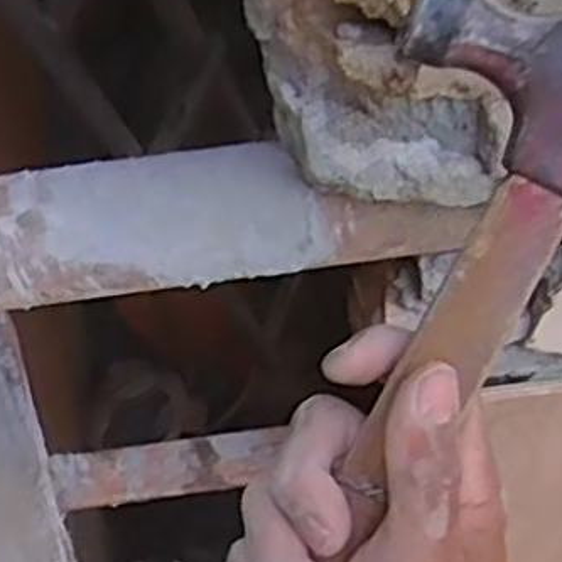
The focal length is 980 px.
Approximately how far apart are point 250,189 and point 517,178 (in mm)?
257

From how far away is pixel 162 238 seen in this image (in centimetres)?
53.5

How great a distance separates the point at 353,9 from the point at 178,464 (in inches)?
24.89

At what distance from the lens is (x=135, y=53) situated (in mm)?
2297

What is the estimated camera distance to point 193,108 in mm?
2318

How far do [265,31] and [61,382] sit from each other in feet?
7.842

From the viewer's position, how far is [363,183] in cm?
49.6

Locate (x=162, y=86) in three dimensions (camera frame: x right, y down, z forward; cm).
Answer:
(-27.6, -45.1, 232.5)

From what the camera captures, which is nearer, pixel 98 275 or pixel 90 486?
pixel 98 275

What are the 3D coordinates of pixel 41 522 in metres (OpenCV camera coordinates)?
(-0.233, 0.235, 0.938)

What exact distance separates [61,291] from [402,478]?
0.304m

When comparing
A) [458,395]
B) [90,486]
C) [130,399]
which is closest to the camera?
[458,395]

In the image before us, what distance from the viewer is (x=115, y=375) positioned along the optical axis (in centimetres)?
276.7

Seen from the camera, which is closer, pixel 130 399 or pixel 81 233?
pixel 81 233

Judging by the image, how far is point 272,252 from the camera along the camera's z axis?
0.536 m

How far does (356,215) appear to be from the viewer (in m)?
0.533

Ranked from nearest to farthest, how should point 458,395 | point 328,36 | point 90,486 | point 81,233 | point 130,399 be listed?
point 458,395, point 328,36, point 81,233, point 90,486, point 130,399

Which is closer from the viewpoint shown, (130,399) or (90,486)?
(90,486)

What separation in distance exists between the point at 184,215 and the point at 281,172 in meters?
0.057

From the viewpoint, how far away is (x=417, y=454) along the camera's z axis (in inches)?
10.95

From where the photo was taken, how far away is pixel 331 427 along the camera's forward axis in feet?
1.006

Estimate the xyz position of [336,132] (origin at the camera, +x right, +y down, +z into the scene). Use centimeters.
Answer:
(2.8, -7.5, 50.4)

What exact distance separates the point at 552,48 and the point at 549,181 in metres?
0.037
